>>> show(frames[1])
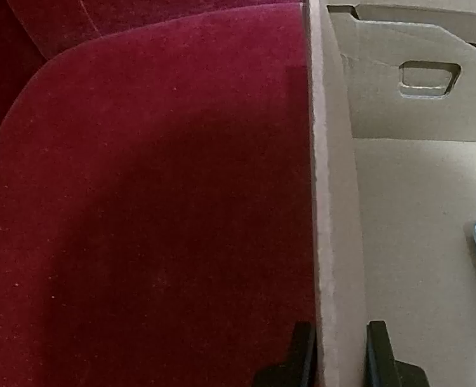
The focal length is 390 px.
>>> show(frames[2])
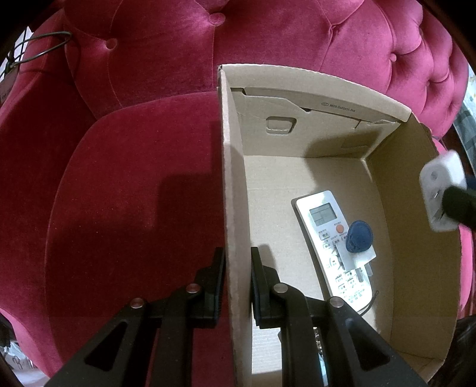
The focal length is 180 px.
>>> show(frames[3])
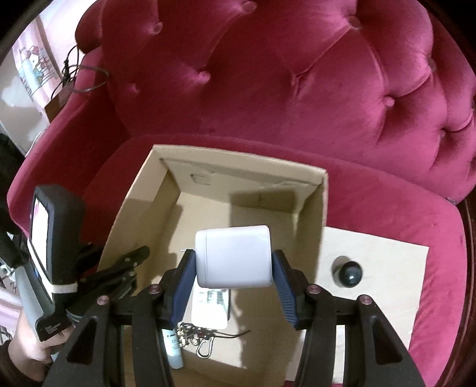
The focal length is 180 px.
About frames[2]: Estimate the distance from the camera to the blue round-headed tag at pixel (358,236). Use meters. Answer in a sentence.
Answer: The camera is separated from the blue round-headed tag at pixel (358,236) by 0.126 m.
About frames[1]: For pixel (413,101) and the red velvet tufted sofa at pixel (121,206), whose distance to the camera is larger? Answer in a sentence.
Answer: For pixel (413,101) versus the red velvet tufted sofa at pixel (121,206), the deeper object is the red velvet tufted sofa at pixel (121,206).
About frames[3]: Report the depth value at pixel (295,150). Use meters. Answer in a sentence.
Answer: The distance between the lens and pixel (295,150) is 0.349 m.
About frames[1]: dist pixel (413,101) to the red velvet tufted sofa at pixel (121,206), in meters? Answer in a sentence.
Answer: Pixel (413,101) and the red velvet tufted sofa at pixel (121,206) are 0.177 m apart.
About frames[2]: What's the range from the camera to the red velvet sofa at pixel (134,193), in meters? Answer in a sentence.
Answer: Relative to the camera, the red velvet sofa at pixel (134,193) sits at a depth of 0.195 m.
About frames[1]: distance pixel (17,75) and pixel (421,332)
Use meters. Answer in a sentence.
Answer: Pixel (421,332) lies at a distance from pixel (17,75) of about 0.402 m.
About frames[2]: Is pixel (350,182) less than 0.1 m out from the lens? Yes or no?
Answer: no
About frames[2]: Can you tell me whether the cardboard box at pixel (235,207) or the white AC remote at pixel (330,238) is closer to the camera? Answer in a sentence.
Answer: Looking at the cardboard box at pixel (235,207) and the white AC remote at pixel (330,238), what sits nearer the lens is the cardboard box.
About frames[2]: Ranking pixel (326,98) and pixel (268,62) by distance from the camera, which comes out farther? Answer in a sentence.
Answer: For pixel (326,98) versus pixel (268,62), the deeper object is pixel (268,62).
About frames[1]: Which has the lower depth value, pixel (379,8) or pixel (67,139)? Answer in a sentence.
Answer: Of pixel (379,8) and pixel (67,139), the shallower in depth is pixel (379,8).
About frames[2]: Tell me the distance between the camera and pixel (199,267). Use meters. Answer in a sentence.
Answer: Measured from the camera, pixel (199,267) is 0.165 m away.
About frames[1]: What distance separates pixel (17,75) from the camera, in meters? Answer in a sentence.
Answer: Seen from the camera, pixel (17,75) lies at a depth of 0.335 m.
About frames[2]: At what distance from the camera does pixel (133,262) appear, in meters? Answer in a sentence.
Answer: The depth of pixel (133,262) is 0.164 m.
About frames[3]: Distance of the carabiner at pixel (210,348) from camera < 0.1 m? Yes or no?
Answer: no
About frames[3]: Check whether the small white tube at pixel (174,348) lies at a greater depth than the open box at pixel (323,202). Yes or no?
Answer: yes
